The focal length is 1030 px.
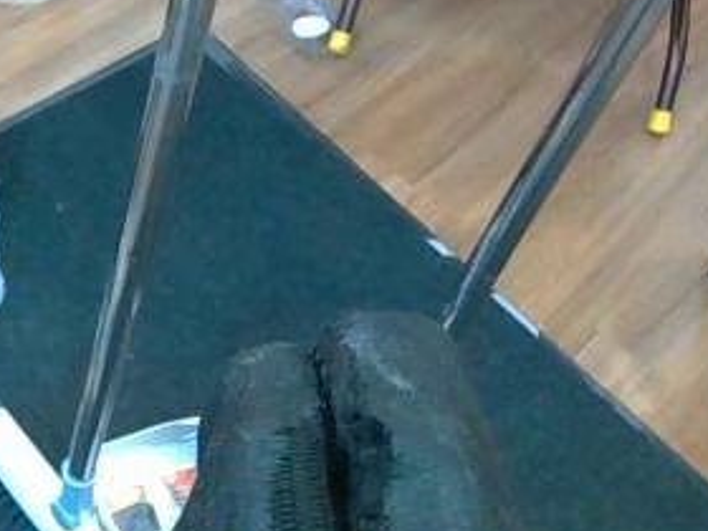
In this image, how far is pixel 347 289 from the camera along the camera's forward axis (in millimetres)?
1050

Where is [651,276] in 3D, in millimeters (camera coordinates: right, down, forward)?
(339, 12, 1205)

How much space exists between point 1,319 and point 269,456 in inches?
36.56

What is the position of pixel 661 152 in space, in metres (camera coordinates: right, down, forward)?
(0.386, -0.143, 1.319)

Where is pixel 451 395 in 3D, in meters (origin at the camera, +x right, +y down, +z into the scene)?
(0.008, 0.011, 0.086)

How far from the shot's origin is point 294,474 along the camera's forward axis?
0.257 ft

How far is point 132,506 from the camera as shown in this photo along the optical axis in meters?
0.86

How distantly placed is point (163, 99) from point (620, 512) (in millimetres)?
742

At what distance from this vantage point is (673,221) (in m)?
1.26

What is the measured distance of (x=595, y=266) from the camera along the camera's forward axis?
3.910 ft

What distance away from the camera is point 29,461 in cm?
72.3

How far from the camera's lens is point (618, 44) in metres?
0.48

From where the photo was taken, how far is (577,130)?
20.55 inches

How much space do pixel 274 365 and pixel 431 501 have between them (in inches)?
0.99

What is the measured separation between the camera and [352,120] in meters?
1.20
